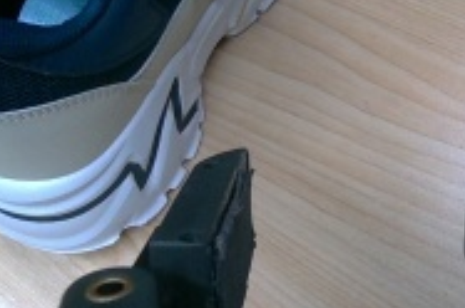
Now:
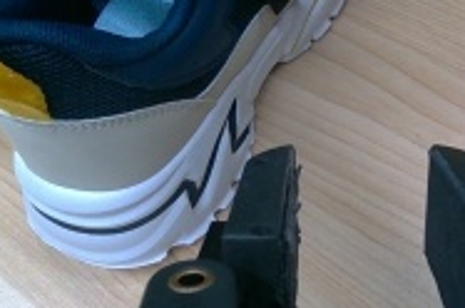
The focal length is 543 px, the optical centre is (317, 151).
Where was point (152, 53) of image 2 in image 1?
[72, 40]
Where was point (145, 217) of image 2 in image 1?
[91, 202]
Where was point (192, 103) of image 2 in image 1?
[125, 86]
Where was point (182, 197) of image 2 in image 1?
[128, 180]
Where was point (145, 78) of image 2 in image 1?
[66, 66]
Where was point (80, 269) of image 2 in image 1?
[37, 255]
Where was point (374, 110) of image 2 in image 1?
[322, 80]
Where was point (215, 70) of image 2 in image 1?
[146, 52]
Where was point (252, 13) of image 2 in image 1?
out of view
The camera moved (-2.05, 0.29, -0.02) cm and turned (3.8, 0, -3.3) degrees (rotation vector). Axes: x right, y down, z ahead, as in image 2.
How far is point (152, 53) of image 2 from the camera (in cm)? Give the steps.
Match in image 1: (72, 40)
Lens distortion: small
Without the rotation = (72, 40) rotated by (-3.8, 0, 3.3) degrees = (81, 63)
Parallax in x = 81 − 152 = -71 px
Pixels from centre = 81 − 317 = -236 px
Depth = (focal length × move right − pixels from centre × move ahead) ÷ parallax = (543 × (-2.05) − (-236) × (-0.02)) ÷ (-71) = (-1113.15 − 4.72) ÷ (-71) = -1117.87 ÷ (-71) = 15.7 cm
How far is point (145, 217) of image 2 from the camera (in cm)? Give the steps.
Match in image 1: (91, 202)
Lens distortion: small
Without the rotation = (91, 202) rotated by (-3.8, 0, 3.3) degrees = (86, 225)
Parallax in x = 86 − 145 = -59 px
Pixels from centre = 86 − 317 = -231 px
Depth = (focal length × move right − pixels from centre × move ahead) ÷ parallax = (543 × (-2.05) − (-231) × (-0.02)) ÷ (-59) = (-1113.15 − 4.62) ÷ (-59) = -1117.77 ÷ (-59) = 18.9 cm
